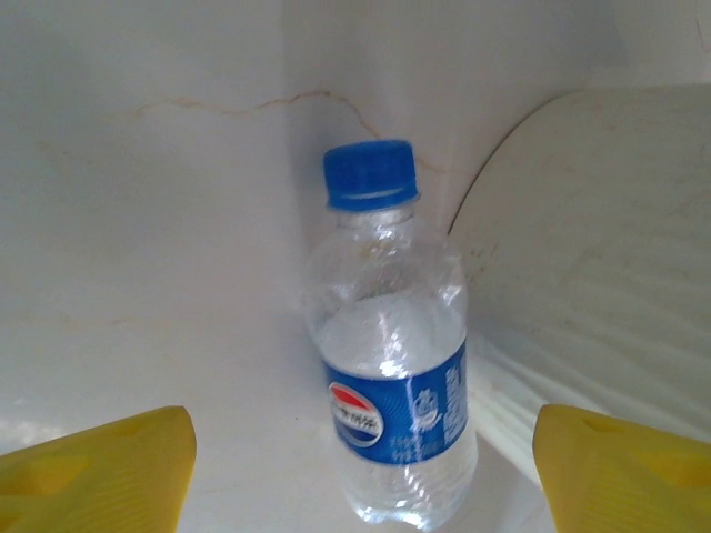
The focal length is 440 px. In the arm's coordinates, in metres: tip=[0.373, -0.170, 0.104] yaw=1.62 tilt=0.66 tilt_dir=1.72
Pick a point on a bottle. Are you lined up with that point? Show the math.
Bottle: at (386, 288)
Going straight down, the gripper lands at: (220, 296)
Gap right in the picture ≈ 0.040 m
Gap up in the picture ≈ 0.007 m
Picture right, in the arm's axes = (cos(yaw), sin(yaw)) = (cos(1.62), sin(1.62)) = (-0.049, 0.999)
Picture up, in the arm's axes = (-sin(yaw), cos(yaw)) = (-0.999, -0.049)
Move = gap right × picture right + gap up × picture up = 0.040 × (-0.049, 0.999) + 0.007 × (-0.999, -0.049) = (-0.009, 0.040) m
Goal = tip + move = (0.373, -0.170) + (-0.009, 0.040) = (0.364, -0.130) m
Length of the move = √((-0.009)² + 0.040²) = 0.041 m
Lined up (within 0.02 m)? 0.041 ≥ 0.02, so no
